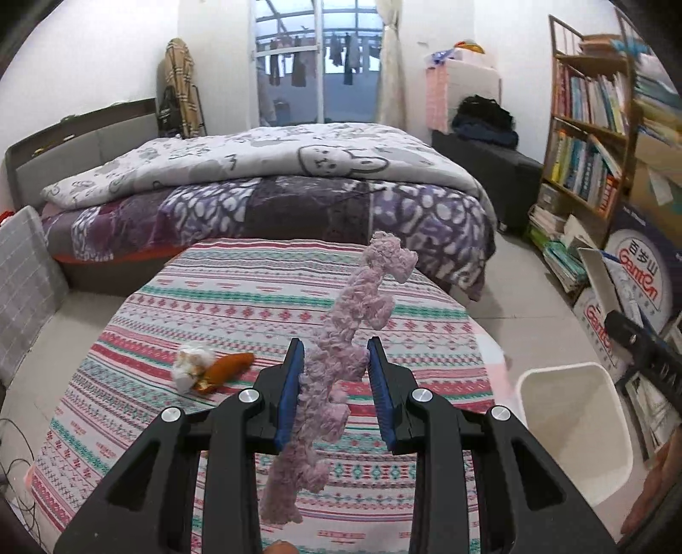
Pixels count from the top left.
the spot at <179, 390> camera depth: 10 in
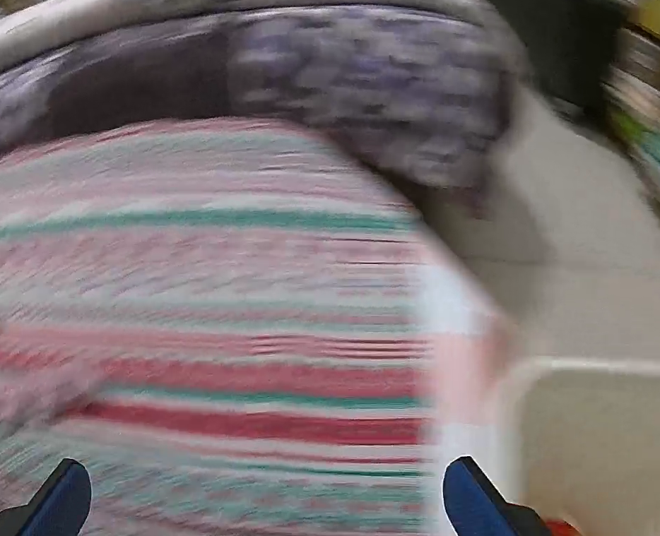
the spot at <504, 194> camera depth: 31 in
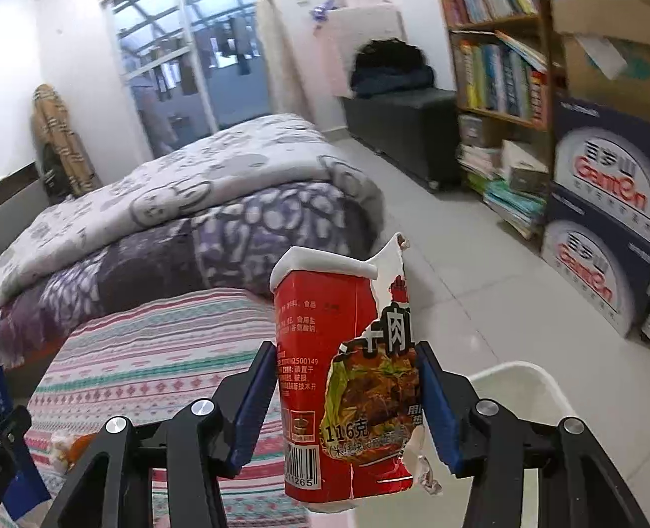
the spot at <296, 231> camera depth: 20 in
